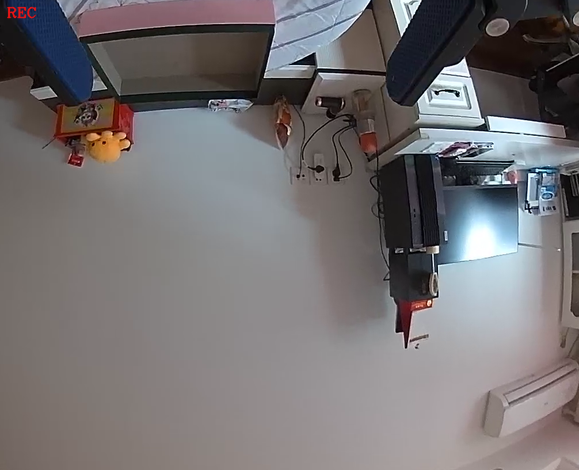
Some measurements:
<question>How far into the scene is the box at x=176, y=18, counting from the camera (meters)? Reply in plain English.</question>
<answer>Estimated at 0.40 m.</answer>
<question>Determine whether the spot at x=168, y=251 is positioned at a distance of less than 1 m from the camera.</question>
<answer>No.</answer>
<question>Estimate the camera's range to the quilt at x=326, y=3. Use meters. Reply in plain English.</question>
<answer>Roughly 0.43 m from the viewpoint.</answer>
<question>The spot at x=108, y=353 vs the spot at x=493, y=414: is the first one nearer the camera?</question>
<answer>Yes.</answer>
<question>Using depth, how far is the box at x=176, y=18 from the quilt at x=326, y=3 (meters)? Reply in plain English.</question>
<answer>Looks like 0.22 m.</answer>
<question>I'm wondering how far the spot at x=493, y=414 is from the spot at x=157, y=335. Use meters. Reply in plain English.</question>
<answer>The distance is about 2.00 m.</answer>
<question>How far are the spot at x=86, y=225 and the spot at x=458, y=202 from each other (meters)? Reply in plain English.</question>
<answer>Around 1.77 m.</answer>
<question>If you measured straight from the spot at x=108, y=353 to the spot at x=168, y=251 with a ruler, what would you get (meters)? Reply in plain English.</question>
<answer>It's about 0.60 m.</answer>
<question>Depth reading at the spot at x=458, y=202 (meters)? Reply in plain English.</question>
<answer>The depth is 1.55 m.</answer>
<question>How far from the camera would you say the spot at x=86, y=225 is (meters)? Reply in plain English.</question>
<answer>Somewhere near 1.47 m.</answer>
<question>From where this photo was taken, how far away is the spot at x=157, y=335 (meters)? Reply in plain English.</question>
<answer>I'd say 1.52 m.</answer>
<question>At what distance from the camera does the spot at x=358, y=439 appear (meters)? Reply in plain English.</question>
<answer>Close to 1.66 m.</answer>
